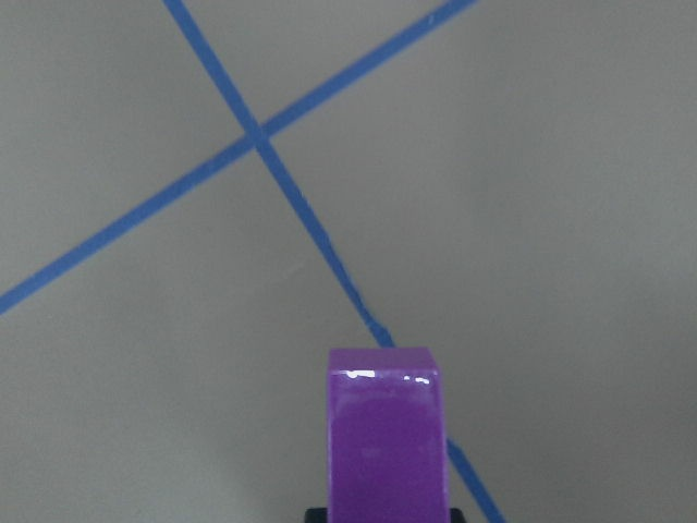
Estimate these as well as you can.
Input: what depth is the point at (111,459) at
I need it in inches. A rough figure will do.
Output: 13
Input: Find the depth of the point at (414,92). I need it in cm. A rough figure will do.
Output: 31
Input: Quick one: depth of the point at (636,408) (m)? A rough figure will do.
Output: 0.32
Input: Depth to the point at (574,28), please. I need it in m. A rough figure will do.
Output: 0.31
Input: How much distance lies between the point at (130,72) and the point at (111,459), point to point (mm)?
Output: 247
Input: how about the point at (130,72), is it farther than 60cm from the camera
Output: No.
